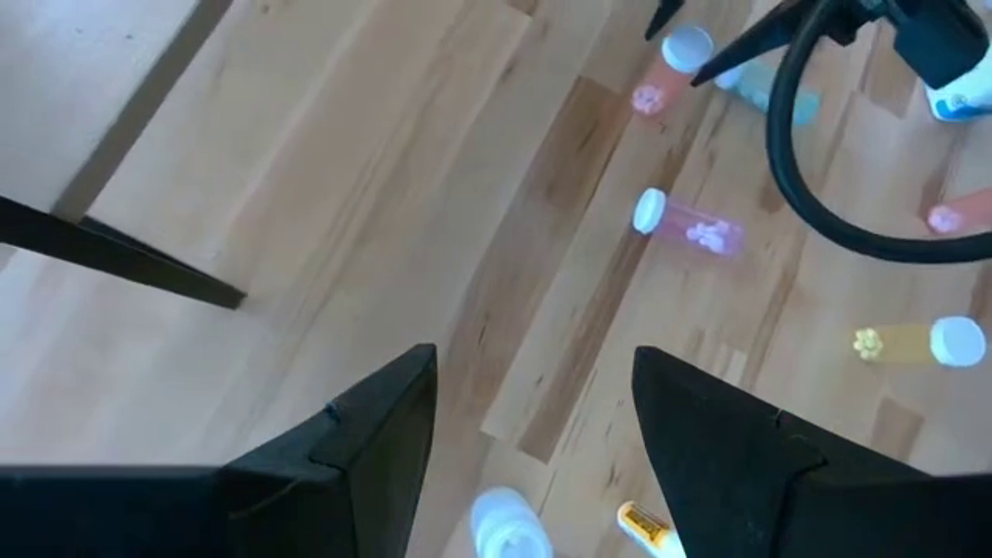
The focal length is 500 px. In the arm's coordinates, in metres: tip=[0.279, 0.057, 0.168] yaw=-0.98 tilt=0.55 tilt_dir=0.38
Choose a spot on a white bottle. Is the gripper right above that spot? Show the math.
White bottle: pixel (507, 532)
Going straight down, the gripper lands at: (478, 375)
Offset right in the picture ≈ 0.010 m
Offset up in the picture ≈ -0.070 m
Picture right, in the arm's axes = (cos(yaw), sin(yaw)) = (cos(-0.98), sin(-0.98)) = (0.557, -0.830)
Picture up, in the arm's axes = (-sin(yaw), cos(yaw)) = (0.830, 0.557)
Move = offset right × picture right + offset up × picture up = 0.010 × (0.557, -0.830) + (-0.070) × (0.830, 0.557) = (-0.053, -0.047) m
New position = tip + move = (0.279, 0.057) + (-0.053, -0.047) = (0.226, 0.010) m
Distance to move = √((-0.053)² + (-0.047)²) = 0.071 m
Lined up (within 0.02 m)? 0.071 ≥ 0.02, so no
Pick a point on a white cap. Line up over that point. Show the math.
White cap: pixel (955, 332)
Going straight down, the gripper lands at: (478, 375)
Offset right in the picture ≈ 0.251 m
Offset up in the picture ≈ 0.021 m
Picture right, in the arm's axes = (cos(yaw), sin(yaw)) = (cos(-0.98), sin(-0.98)) = (0.557, -0.830)
Picture up, in the arm's axes = (-sin(yaw), cos(yaw)) = (0.830, 0.557)
Move = offset right × picture right + offset up × picture up = 0.251 × (0.557, -0.830) + 0.021 × (0.830, 0.557) = (0.157, -0.197) m
New position = tip + move = (0.279, 0.057) + (0.157, -0.197) = (0.436, -0.140) m
Distance to move = √(0.157² + (-0.197)²) = 0.252 m
Already lined up (within 0.02 m)? 0.252 ≥ 0.02, so no
